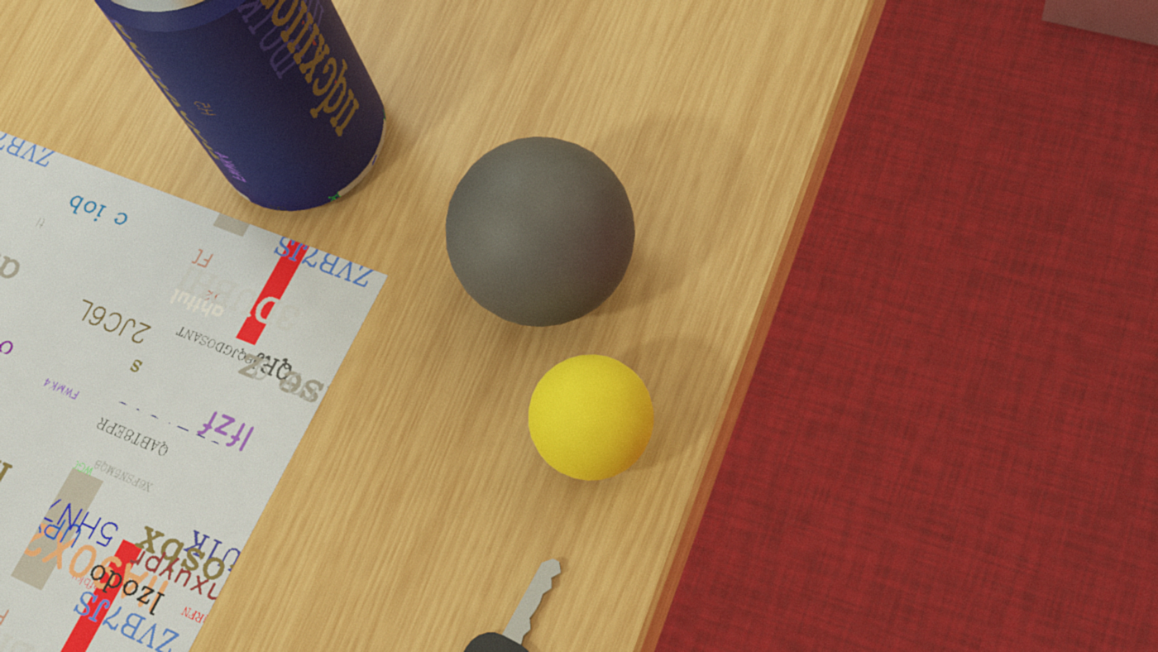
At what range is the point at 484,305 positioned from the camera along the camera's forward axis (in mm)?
541

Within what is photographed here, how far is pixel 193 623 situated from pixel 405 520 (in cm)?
8.2

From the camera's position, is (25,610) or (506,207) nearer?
(506,207)

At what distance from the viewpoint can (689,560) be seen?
1.471 m

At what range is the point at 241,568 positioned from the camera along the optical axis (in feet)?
1.809

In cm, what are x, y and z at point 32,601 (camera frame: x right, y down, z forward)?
(-19.6, 9.9, 55.8)

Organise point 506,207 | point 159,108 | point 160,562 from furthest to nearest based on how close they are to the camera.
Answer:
point 159,108 > point 160,562 > point 506,207

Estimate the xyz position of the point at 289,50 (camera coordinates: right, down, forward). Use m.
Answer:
(-0.097, -0.092, 0.519)

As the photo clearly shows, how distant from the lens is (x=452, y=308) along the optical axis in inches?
22.80

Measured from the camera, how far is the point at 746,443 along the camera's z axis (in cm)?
150.8

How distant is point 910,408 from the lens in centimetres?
149.7

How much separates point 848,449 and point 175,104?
1.047 metres

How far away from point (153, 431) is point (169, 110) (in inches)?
5.48

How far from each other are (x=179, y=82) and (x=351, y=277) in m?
0.107

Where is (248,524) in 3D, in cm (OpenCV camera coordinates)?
(-11.8, 7.1, 55.7)

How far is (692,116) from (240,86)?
0.174 m

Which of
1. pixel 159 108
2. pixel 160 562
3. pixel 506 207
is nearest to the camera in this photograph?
pixel 506 207

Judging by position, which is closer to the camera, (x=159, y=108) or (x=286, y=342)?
(x=286, y=342)

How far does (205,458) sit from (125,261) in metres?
0.092

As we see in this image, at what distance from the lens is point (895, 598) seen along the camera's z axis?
142.8 cm

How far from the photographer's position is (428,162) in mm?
606

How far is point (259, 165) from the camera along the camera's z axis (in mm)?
566

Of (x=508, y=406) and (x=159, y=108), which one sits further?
(x=159, y=108)
